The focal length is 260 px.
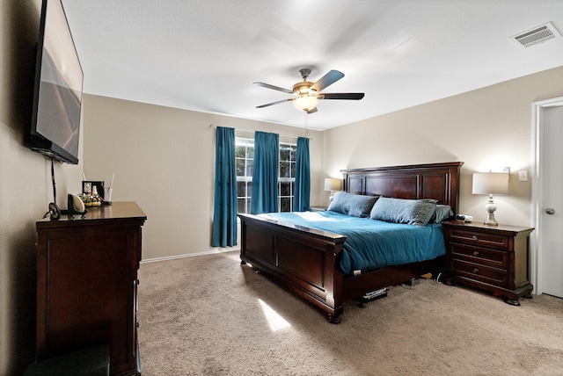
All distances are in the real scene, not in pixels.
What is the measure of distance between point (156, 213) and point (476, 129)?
4.75 meters

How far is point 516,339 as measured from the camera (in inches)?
81.3

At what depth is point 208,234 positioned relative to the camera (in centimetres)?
463

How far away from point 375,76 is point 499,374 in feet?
9.48

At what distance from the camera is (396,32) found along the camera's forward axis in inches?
86.4

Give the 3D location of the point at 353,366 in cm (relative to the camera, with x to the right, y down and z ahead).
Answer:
(48, 119, 174)

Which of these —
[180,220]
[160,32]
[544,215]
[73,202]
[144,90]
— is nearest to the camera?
[73,202]

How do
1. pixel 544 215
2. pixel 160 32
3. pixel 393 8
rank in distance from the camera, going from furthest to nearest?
pixel 544 215
pixel 160 32
pixel 393 8

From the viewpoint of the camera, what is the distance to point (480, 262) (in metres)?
2.99

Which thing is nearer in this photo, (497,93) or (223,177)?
(497,93)

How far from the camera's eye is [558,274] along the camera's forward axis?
287 cm

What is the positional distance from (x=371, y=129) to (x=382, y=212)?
1887 mm

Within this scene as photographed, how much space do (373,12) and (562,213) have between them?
2.98 meters

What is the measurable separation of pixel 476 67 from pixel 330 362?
3.22 metres

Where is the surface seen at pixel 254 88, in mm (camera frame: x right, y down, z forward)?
(-354, -1319, 3471)

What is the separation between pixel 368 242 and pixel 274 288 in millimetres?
1241

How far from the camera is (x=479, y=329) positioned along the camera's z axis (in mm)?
2213

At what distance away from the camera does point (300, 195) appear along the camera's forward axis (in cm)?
560

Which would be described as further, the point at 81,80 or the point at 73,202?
the point at 81,80

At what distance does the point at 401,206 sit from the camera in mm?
3553

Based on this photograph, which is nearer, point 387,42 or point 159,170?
point 387,42

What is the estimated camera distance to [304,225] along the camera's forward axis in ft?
9.97

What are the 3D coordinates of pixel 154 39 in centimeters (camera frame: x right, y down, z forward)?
(-114, -133, 235)
